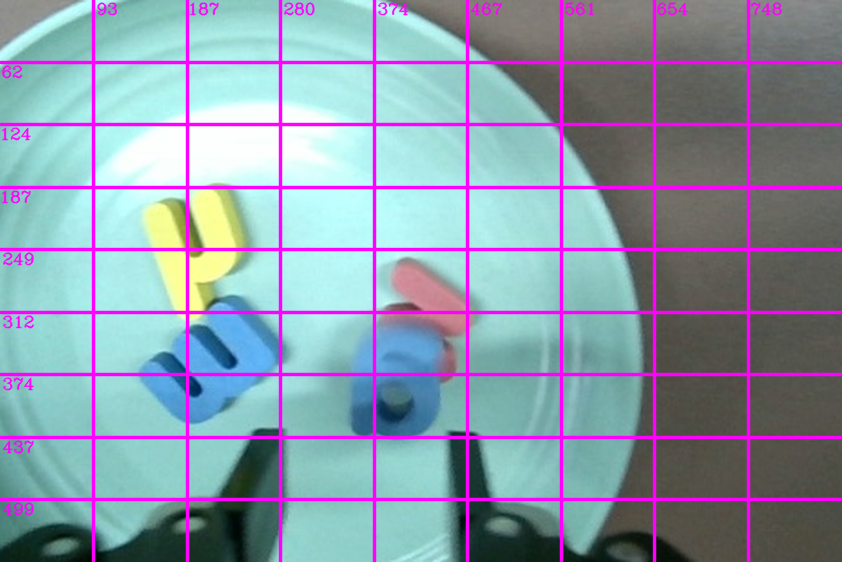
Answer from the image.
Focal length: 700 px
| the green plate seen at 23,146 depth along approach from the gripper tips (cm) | 3.0 |
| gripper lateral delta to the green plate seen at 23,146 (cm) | 9.3 left |
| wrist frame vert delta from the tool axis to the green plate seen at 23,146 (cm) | 8.1 up |
